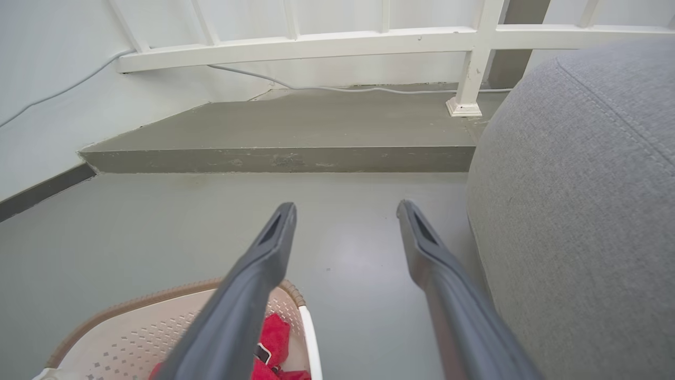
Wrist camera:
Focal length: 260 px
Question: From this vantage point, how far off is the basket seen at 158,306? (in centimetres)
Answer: 29.0 centimetres

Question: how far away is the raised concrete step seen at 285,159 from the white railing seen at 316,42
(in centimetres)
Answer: 26.7 centimetres

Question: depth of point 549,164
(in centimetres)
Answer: 20.8 centimetres

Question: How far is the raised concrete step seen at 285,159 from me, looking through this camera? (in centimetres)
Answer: 62.2 centimetres

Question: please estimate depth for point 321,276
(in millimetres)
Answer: 447 millimetres

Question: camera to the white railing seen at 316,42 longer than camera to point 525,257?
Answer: Yes

